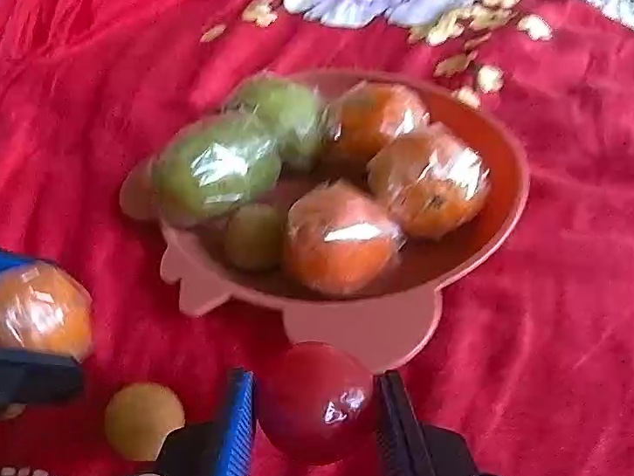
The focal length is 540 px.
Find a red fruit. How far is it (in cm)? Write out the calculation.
Location: (313, 389)
Edge pixels: (314, 342), (314, 465)
Size in the image = 465 - 342 = 123 px
Real size ≈ 2.8 cm
Distance from the camera = focal length × real size / size in the image = 540 × 2.8 / 123 = 12.3 cm
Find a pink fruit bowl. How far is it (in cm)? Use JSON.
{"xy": [381, 327], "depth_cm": 15.6}
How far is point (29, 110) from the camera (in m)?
0.317
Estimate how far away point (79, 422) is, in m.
0.171
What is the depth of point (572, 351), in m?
0.148
